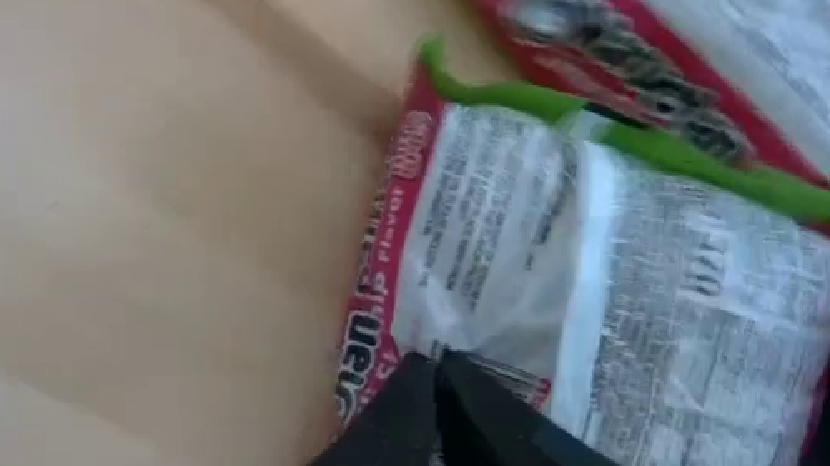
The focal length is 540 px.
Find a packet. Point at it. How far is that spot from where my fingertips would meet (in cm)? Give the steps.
Where the fingertips would meet: at (438, 371), depth ≈ 10.9 cm
Packet: at (584, 257), depth ≈ 10.5 cm
Ahead = object depth − fingertip depth = 10.5 − 10.9 = -0.4 cm
Right of the fingertips ≈ 2.8 cm
Down from the fingertips ≈ -2.3 cm
Total distance = √(ahead² + right² + down²) = √((-0.4)² + 2.8² + (-2.3)²) = 3.6 cm
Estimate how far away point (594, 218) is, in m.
0.107
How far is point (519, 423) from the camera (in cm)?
7.3
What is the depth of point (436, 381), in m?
0.092
